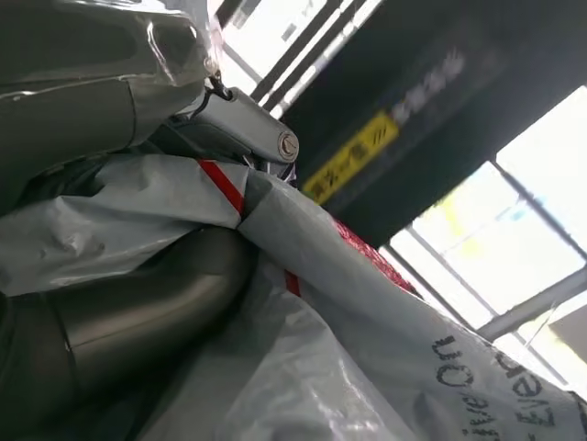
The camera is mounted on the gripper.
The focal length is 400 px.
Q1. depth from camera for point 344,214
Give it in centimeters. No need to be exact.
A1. 35 cm

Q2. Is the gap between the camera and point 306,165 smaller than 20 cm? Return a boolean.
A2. false

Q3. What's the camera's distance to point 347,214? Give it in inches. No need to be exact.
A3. 14 in

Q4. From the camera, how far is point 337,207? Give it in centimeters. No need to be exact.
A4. 35 cm

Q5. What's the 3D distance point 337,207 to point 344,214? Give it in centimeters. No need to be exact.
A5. 1 cm

